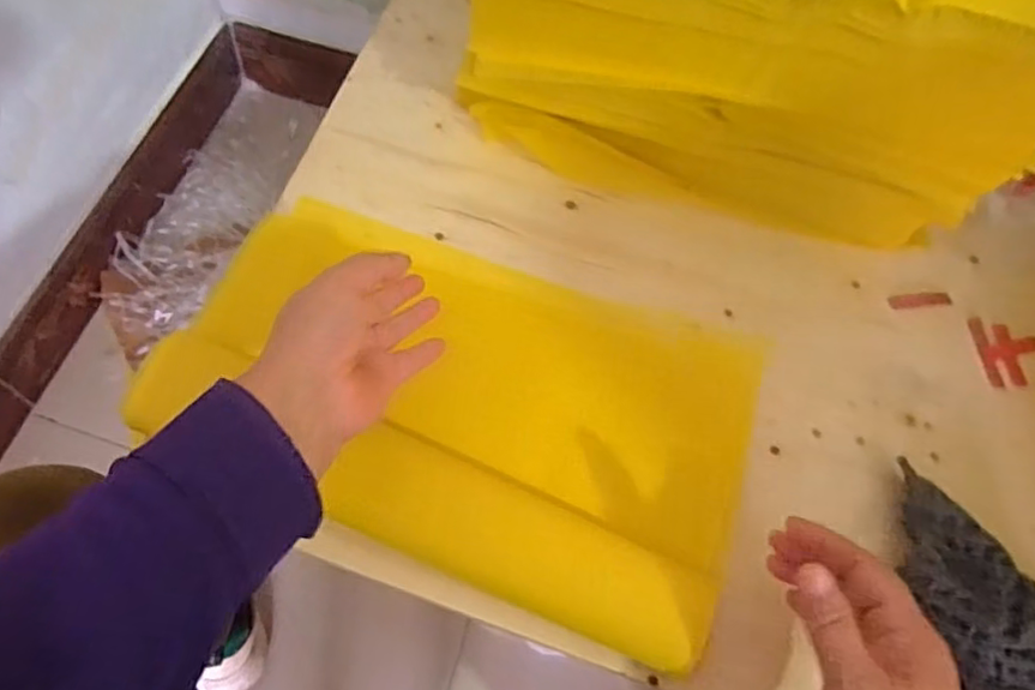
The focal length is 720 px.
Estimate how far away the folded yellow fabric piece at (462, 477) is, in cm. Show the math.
Endpoints: (156, 344), (717, 602)
Actual size ≈ 40.2 cm
Apparent size = √((717 − 156)² + (602 − 344)²) = 617 px
Depth = focal length × actual size / apparent size = 720 × 40.2 / 617 = 46.9 cm
